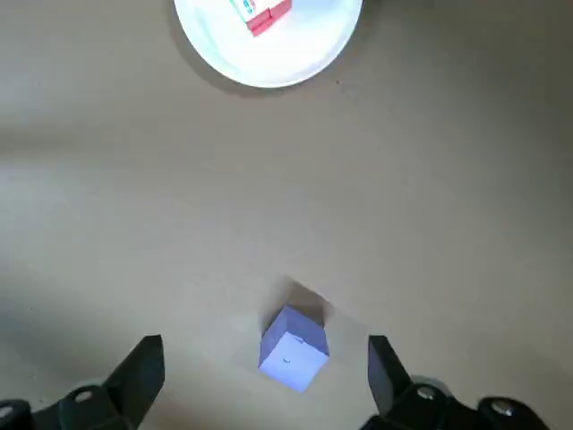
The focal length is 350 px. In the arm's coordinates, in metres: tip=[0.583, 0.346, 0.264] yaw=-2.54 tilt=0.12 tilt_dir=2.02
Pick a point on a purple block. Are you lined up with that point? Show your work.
Purple block: at (295, 353)
Going straight down, the gripper lands at: (284, 213)
Gap right in the image ≈ 0.013 m
Gap up in the image ≈ -0.145 m
Image right, in the arm's axes = (cos(yaw), sin(yaw)) = (cos(-2.54), sin(-2.54)) = (-0.824, -0.566)
Image up, in the arm's axes = (-sin(yaw), cos(yaw)) = (0.566, -0.824)
Move = gap right × image right + gap up × image up = 0.013 × (-0.824, -0.566) + (-0.145) × (0.566, -0.824) = (-0.093, 0.112) m
Target = tip + move = (0.583, 0.346) + (-0.093, 0.112) = (0.490, 0.458) m
Length of the move = √((-0.093)² + 0.112²) = 0.146 m
Lined up (within 0.02 m)? 0.146 ≥ 0.02, so no
